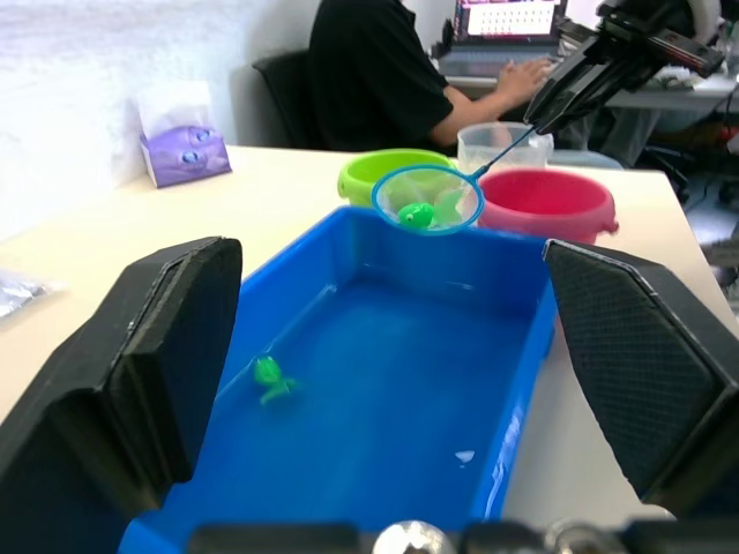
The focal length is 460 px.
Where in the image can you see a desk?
(647, 97)

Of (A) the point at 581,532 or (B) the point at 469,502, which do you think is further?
(B) the point at 469,502

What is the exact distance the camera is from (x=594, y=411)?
0.272 ft

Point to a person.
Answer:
(381, 81)

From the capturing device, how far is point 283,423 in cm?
29.0

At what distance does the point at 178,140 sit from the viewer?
0.72 metres

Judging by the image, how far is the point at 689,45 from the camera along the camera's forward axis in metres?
0.28

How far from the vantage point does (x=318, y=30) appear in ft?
3.32

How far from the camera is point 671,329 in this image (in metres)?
0.06

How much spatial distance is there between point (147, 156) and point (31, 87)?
16.5 centimetres

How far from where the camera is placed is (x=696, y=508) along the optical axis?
0.06 metres

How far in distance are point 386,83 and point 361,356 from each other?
81.5 centimetres

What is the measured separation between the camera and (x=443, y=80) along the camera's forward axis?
1.07 m

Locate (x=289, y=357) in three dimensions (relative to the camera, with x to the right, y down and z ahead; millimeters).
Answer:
(-59, 63, 343)

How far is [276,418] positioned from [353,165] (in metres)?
0.25

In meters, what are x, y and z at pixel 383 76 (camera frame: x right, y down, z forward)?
(0.037, -0.431, 0.993)

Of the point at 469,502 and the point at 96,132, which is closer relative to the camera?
the point at 469,502

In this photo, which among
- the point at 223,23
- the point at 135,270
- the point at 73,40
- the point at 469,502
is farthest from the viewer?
the point at 223,23
